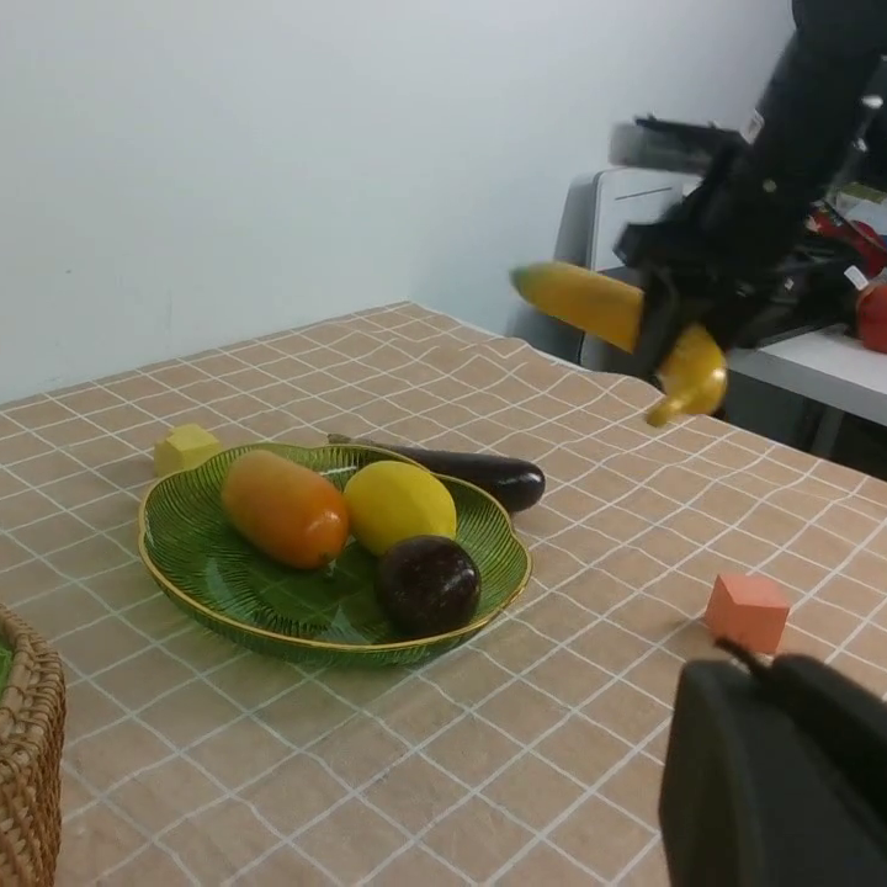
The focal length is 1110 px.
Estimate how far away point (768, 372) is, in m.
1.29
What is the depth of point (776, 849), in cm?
8.4
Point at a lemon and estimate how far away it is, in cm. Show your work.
Position in the image: (396, 497)
Edge pixels: (350, 515), (447, 492)
Span in the image = √((447 − 350)² + (515 − 492)²) = 100 px
Real span ≈ 6.4 cm
Depth = focal length × real span / span in the image = 1110 × 6.4 / 100 = 71.0 cm
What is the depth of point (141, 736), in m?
0.59
